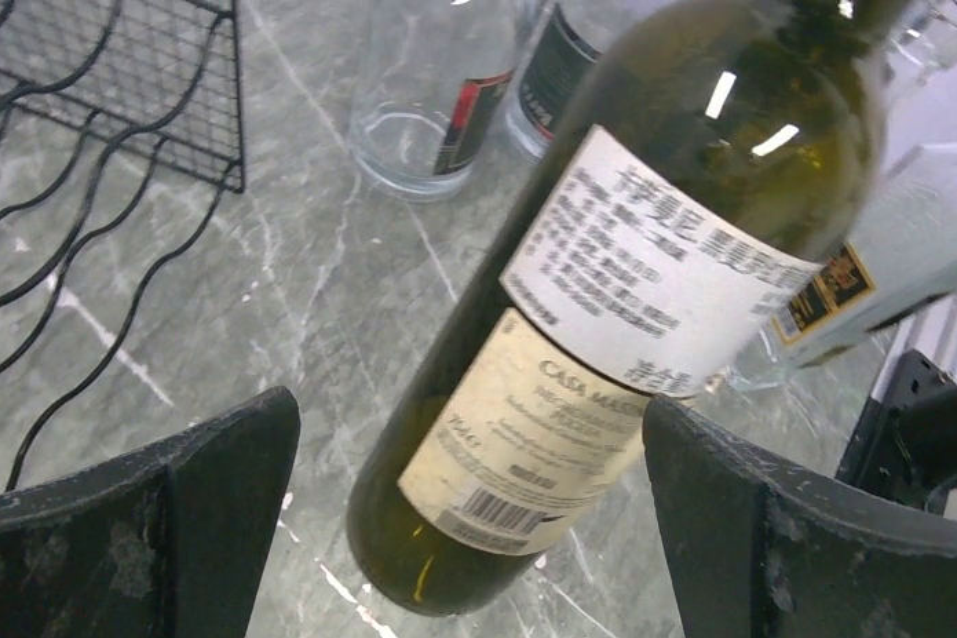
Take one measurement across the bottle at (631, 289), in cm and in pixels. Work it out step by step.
Actual size ~ 6.4 cm
Opposite edges: (508, 219), (736, 349)
Size in the image = sqrt((736 - 508)**2 + (349 - 219)**2) = 262 px
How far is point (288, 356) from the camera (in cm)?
34.0
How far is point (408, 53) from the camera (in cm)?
32.9
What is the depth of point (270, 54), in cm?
44.9
